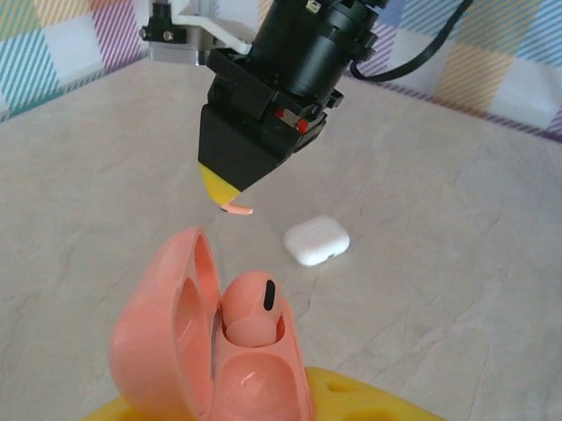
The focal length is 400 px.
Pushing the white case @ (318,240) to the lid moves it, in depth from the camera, closer
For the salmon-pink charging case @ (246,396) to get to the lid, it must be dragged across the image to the left.
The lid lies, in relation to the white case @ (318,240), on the left side of it in the image.
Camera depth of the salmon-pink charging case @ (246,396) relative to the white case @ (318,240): closer.
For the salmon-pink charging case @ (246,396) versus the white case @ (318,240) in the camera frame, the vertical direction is down.
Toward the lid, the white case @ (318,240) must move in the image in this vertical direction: down.
